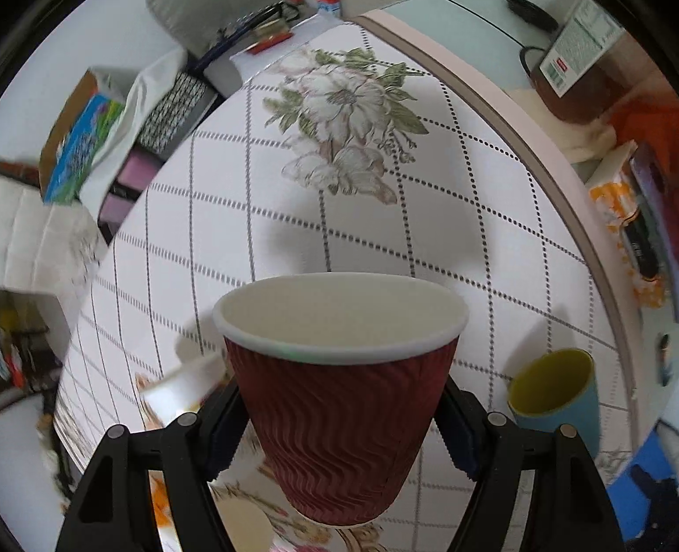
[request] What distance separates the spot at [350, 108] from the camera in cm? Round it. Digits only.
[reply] 20
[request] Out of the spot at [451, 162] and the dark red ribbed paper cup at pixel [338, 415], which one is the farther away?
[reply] spot at [451, 162]
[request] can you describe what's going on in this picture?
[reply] a black two-fingered gripper is around a dark red paper cup with a wavy ribbed texture and a white rim. behind it are a blue cup with a yellow inside and a few pale cups. assorted clutter like boxes and packets sits around the edges of the view.
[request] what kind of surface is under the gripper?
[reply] it's a table with a white covering that has a dotted grid and flower pattern.
